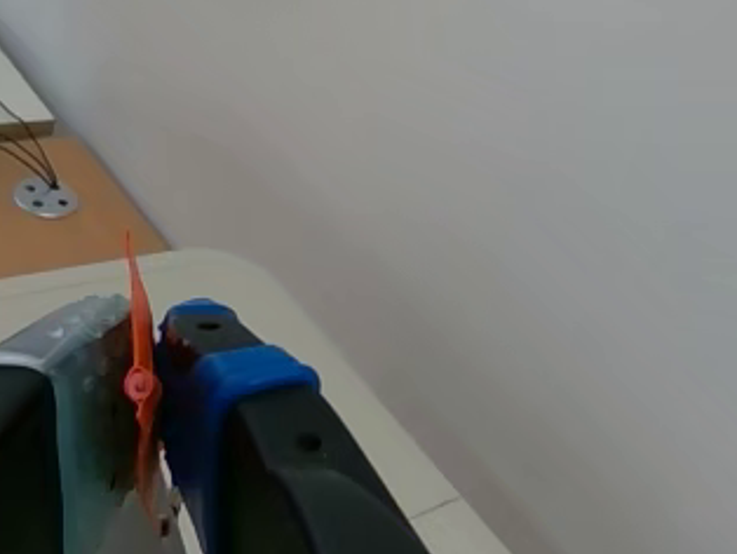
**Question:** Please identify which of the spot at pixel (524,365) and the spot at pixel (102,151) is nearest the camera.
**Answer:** spot at pixel (524,365)

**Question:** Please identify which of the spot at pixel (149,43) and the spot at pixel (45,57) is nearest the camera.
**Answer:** spot at pixel (149,43)

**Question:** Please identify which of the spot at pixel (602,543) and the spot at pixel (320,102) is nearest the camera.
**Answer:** spot at pixel (602,543)

